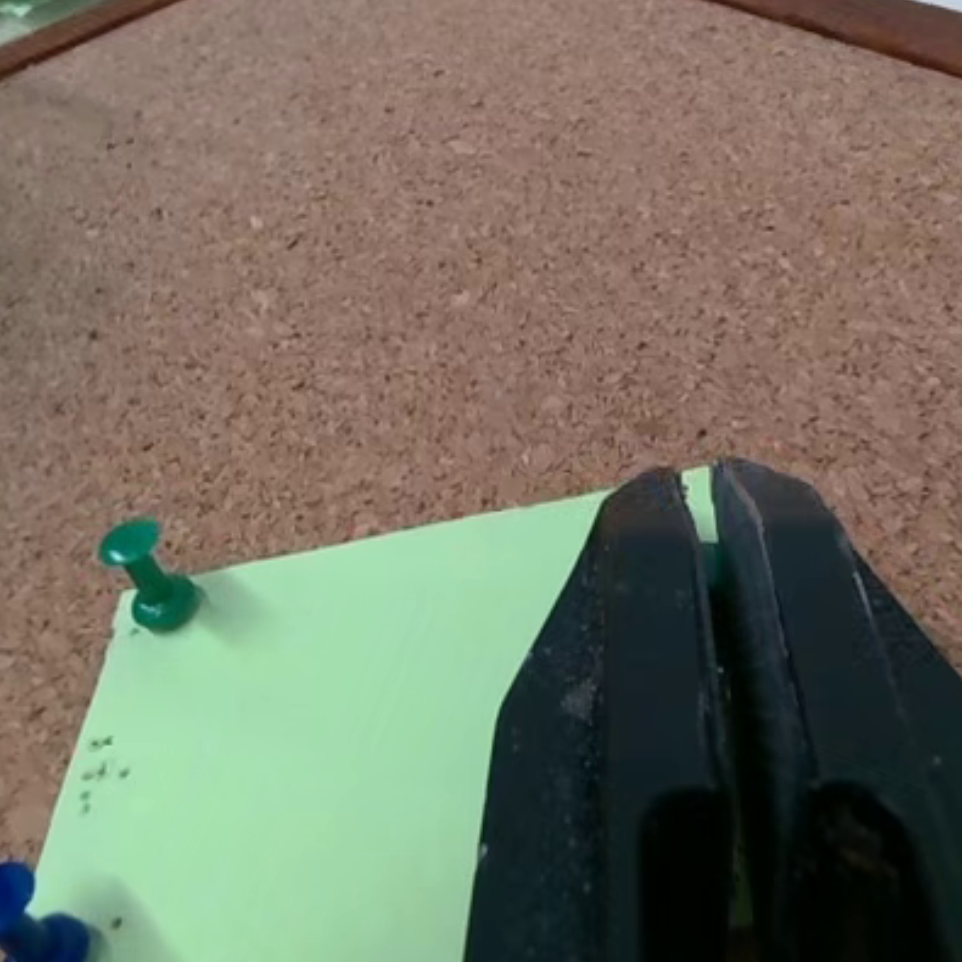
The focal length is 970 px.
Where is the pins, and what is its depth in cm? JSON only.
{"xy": [142, 571], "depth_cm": 11.0}
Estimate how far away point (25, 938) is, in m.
0.084
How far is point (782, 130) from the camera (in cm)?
17.0
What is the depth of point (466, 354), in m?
0.142
